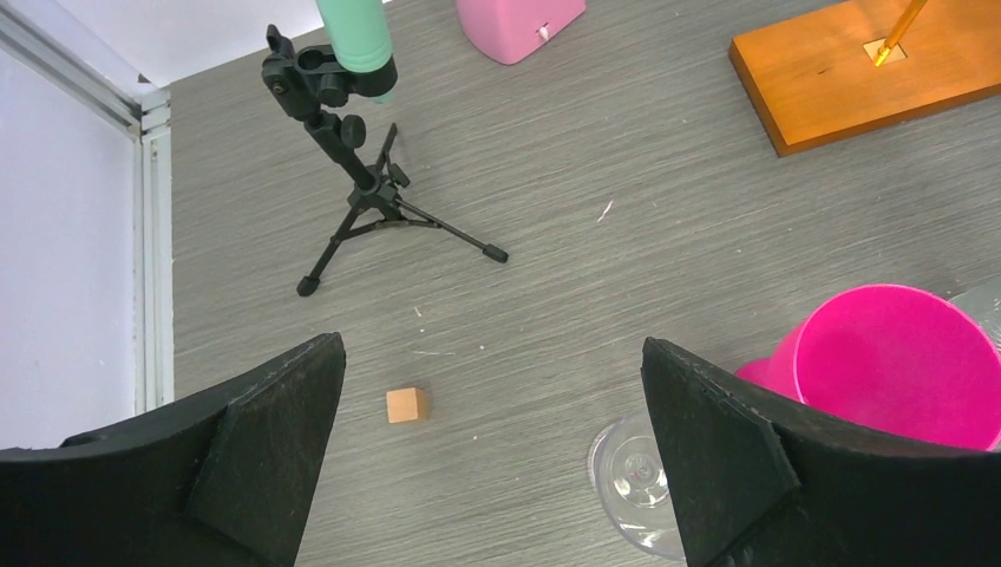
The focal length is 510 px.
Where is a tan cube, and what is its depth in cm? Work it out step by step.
Pixel: (407, 408)
Edges: (388, 406), (428, 403)
Span in the image = sqrt((428 - 388)**2 + (406 - 403)**2) = 40 px
True span ~ 3.1 cm
Depth = focal length * true span / span in the image = 510 * 3.1 / 40 = 39.5 cm
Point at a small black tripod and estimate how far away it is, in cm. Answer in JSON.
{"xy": [307, 79], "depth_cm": 28.7}
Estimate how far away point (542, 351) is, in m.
0.418
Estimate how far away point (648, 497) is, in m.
0.370
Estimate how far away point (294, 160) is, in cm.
52.9
